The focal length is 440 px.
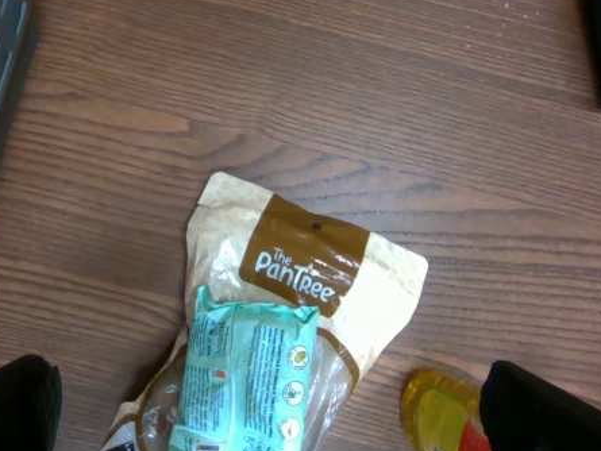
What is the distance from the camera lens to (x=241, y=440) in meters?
0.246

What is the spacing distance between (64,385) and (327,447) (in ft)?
0.601

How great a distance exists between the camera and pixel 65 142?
289 millimetres

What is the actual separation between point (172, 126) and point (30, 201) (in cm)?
10.9

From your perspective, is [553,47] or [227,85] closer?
[227,85]

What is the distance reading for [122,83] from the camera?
0.979 feet

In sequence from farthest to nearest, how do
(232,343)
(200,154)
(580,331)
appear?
1. (580,331)
2. (200,154)
3. (232,343)

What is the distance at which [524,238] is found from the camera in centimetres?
33.4

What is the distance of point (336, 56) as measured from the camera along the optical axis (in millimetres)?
323

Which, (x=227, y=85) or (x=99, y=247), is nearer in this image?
(x=99, y=247)

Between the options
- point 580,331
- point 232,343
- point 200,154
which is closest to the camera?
point 232,343

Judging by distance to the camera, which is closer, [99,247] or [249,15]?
[99,247]

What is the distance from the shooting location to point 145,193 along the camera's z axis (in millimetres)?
295

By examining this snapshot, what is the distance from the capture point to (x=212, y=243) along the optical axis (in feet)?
0.890

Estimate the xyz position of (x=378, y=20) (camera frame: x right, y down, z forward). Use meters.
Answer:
(0.057, -0.151, 0.329)

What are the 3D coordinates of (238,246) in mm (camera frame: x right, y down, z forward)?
(-39, 13, 271)

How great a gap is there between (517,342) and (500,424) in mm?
265

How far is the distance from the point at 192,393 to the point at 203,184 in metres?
0.137

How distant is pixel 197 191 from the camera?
0.988ft

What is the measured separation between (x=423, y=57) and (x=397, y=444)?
0.279 m

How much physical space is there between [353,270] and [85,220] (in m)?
0.182

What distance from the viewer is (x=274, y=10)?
31.8 centimetres

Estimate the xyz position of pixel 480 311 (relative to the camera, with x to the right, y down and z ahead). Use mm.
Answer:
(128, 62, 325)
